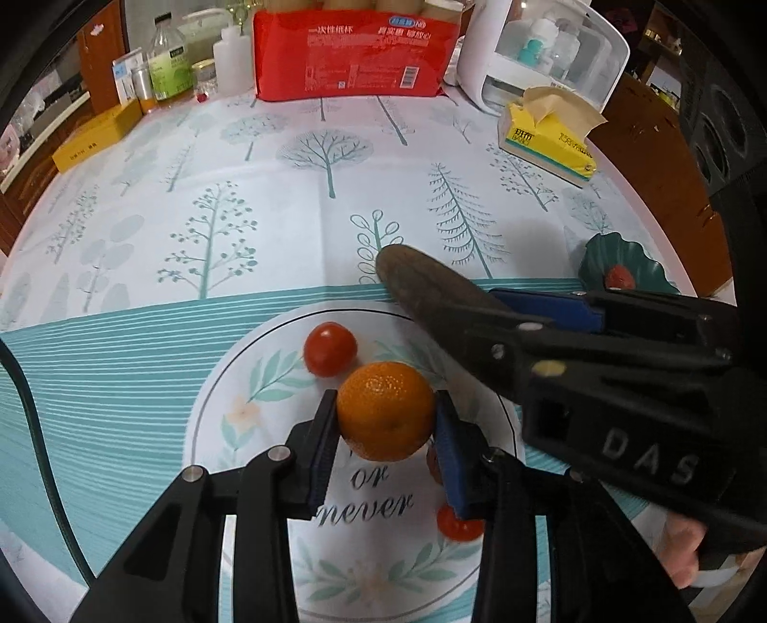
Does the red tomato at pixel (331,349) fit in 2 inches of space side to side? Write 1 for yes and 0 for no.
1

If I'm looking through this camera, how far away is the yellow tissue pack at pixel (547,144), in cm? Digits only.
28.1

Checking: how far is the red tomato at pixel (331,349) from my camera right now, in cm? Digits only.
15.1

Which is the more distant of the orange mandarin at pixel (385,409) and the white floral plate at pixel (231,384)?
white floral plate

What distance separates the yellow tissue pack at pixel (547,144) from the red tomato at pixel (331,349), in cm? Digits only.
36.5

